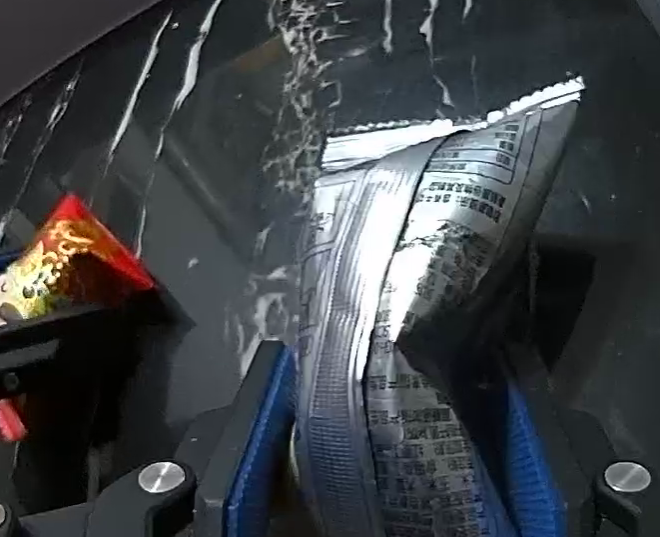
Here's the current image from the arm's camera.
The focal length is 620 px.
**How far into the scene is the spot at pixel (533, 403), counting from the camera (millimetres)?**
Depth: 93 mm.

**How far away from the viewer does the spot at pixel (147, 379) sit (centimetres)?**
16.6 cm.

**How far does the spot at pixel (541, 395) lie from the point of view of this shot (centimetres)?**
Its depth is about 9.5 cm.

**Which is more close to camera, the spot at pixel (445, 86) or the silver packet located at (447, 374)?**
The silver packet located at (447, 374), it seems.

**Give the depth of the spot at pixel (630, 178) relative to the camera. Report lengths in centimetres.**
Somewhere near 14.3 cm.

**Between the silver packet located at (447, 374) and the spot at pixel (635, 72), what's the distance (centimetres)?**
Around 12.1 cm.

